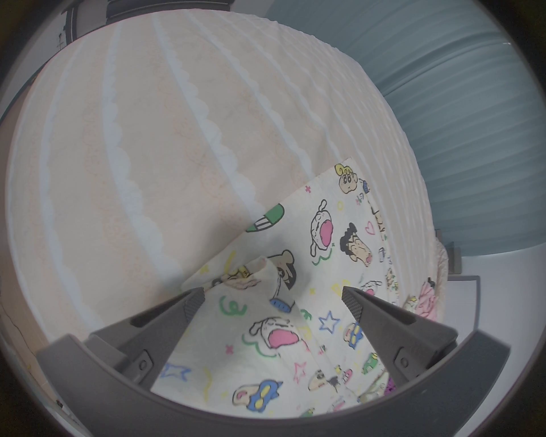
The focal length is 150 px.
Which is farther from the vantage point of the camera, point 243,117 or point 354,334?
point 354,334

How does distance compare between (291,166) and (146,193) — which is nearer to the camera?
(146,193)

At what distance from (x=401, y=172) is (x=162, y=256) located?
1.941 ft

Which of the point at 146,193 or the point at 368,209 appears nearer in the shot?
the point at 146,193

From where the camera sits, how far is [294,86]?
0.584 feet

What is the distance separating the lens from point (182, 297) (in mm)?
68

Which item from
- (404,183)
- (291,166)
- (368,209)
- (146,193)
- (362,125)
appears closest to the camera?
(146,193)

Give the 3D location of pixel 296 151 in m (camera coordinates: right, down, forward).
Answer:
(0.027, -0.073, 0.151)

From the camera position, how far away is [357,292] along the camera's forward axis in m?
0.077

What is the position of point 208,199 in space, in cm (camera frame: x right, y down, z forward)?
(-4.6, -1.4, 10.3)

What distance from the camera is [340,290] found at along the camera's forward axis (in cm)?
14.8

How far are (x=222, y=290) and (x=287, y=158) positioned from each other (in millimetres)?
132

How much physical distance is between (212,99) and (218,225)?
12.3 centimetres

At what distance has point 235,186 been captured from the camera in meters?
0.114

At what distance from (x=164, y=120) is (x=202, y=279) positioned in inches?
5.11

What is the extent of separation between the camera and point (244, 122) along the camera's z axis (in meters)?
0.127

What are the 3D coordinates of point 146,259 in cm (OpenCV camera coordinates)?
(-8.3, 2.7, 7.7)

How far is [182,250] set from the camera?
3.52 inches

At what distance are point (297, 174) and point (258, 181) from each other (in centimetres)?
4.6

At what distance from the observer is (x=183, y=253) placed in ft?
0.294

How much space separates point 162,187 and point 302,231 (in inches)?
4.77

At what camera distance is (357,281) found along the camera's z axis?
0.171 meters

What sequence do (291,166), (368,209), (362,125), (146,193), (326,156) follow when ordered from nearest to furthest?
(146,193) < (291,166) < (326,156) < (368,209) < (362,125)
